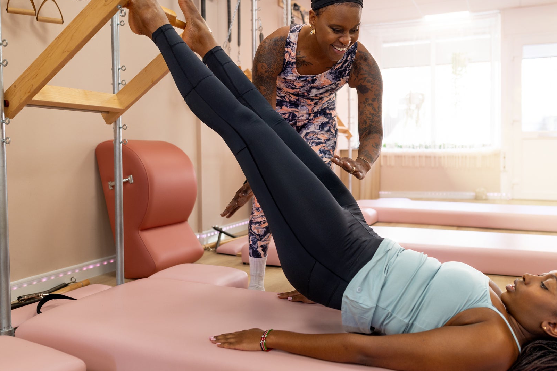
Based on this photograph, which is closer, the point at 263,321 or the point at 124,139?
the point at 263,321

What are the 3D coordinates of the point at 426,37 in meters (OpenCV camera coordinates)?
(2.09, -2.09, 6.21)

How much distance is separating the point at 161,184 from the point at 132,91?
31.3 inches

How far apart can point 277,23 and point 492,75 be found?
3119mm

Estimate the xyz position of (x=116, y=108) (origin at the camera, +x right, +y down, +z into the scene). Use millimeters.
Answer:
(-627, -301, 1790)

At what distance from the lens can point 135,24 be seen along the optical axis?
142cm

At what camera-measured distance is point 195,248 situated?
8.93 ft

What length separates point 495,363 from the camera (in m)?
0.97

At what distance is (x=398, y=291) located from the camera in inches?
43.9

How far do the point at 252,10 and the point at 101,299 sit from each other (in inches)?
76.1

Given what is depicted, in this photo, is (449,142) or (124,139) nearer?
(124,139)

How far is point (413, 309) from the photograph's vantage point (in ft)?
3.59

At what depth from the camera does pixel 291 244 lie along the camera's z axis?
1186 mm

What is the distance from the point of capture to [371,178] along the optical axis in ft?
20.0

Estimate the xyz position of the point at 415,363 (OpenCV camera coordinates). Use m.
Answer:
(0.30, 0.39, 1.00)

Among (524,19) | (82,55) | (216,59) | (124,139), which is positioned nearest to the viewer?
(216,59)

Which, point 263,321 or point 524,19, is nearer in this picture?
point 263,321

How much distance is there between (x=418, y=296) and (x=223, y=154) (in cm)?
291

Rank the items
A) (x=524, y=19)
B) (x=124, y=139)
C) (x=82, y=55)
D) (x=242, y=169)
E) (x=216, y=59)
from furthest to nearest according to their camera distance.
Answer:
(x=524, y=19) → (x=82, y=55) → (x=124, y=139) → (x=216, y=59) → (x=242, y=169)

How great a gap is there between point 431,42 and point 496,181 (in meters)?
2.12

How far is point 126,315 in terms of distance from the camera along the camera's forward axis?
1.43 metres

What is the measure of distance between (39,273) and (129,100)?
3.54ft

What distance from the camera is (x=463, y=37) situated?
602 centimetres
